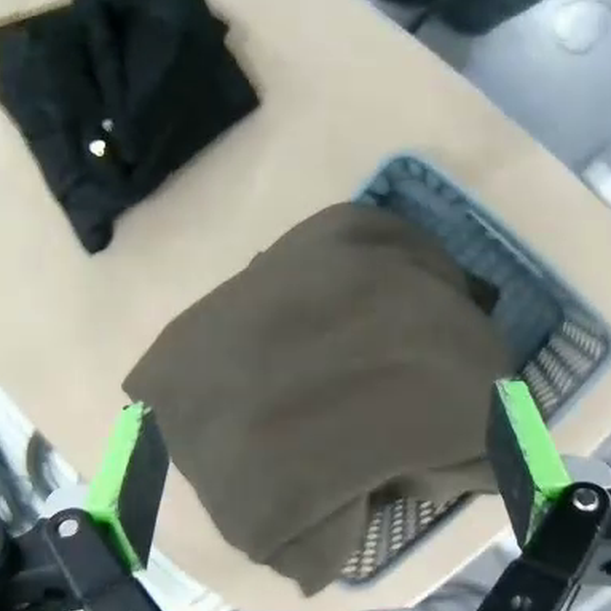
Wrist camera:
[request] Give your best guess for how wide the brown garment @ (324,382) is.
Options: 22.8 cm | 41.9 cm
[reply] 22.8 cm
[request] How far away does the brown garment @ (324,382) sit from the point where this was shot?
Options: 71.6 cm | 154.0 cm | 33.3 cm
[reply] 33.3 cm
